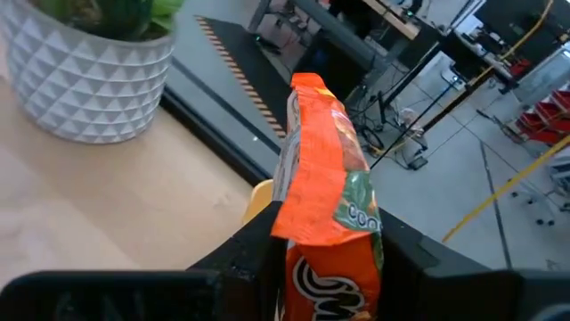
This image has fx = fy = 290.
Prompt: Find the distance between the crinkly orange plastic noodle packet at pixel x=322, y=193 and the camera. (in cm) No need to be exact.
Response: 7 cm

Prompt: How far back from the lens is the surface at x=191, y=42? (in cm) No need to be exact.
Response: 203 cm

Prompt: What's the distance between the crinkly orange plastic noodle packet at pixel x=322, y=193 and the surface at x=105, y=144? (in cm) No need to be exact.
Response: 30 cm

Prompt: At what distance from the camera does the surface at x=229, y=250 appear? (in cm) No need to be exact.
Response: 7 cm

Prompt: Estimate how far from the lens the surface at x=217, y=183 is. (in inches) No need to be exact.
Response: 14 in

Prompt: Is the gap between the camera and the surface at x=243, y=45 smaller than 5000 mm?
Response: Yes

